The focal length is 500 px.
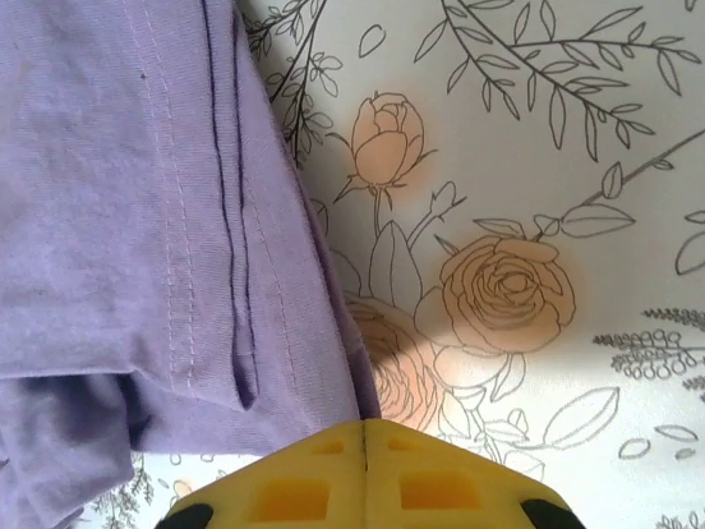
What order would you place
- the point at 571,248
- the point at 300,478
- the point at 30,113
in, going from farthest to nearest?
the point at 30,113, the point at 571,248, the point at 300,478

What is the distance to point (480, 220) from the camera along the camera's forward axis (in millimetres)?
98

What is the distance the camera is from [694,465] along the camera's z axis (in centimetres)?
9.5

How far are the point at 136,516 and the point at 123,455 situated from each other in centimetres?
6.7

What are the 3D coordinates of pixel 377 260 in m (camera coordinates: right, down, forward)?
(0.006, -0.001, 0.111)

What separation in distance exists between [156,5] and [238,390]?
8.8 centimetres

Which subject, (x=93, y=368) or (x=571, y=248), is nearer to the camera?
(x=571, y=248)

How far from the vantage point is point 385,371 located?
120 mm

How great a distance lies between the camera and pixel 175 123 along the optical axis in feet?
0.36

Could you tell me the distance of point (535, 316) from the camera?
0.10m

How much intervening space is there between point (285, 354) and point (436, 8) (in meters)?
0.08

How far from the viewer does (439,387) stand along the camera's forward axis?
115 millimetres

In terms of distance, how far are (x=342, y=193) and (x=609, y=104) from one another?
54 millimetres

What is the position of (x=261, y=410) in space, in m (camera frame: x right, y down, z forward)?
(-0.023, 0.037, 0.126)

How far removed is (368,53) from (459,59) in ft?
0.06

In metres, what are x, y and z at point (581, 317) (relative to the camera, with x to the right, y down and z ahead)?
(0.044, 0.010, 0.095)

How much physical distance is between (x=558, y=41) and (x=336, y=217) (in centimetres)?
5.6

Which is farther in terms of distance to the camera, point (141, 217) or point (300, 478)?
point (141, 217)

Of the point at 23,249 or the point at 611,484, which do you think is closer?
the point at 611,484

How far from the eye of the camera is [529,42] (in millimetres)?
84

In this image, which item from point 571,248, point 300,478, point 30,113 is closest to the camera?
point 300,478

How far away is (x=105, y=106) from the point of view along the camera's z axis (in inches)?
4.43

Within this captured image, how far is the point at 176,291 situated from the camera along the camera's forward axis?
12.0 centimetres
